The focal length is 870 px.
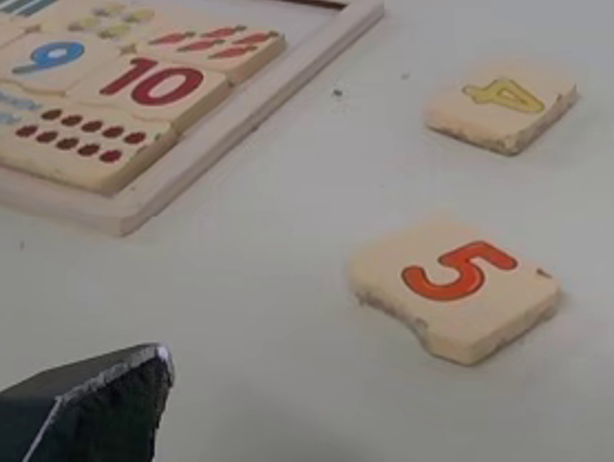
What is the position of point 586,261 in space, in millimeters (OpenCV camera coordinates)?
(56, 6, 170)

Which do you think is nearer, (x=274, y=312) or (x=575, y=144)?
(x=274, y=312)

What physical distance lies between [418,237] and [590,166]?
5.0cm

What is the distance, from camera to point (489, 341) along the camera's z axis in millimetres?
151

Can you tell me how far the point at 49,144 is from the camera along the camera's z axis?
0.22 metres

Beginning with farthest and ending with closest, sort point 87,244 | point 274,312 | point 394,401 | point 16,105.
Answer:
point 16,105, point 87,244, point 274,312, point 394,401

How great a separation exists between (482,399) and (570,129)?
9.3 cm

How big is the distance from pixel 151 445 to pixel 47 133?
0.14 m

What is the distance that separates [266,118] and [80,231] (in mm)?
59

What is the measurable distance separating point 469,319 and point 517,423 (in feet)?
0.07

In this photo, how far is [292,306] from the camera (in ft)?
0.55

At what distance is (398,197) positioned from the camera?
0.639 ft

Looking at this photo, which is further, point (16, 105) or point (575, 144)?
point (16, 105)

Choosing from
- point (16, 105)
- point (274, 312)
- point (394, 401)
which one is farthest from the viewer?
point (16, 105)

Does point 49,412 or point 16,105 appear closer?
point 49,412

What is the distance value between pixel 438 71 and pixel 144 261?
0.10m

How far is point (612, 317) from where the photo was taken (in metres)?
0.16

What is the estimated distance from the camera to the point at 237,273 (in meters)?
0.18

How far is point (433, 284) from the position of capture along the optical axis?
0.535ft

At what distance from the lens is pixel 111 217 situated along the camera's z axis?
0.635 feet

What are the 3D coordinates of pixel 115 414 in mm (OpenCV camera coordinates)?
(-19, 18, 86)

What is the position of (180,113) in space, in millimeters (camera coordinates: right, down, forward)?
(-31, -28, 223)

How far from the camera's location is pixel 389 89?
0.24m
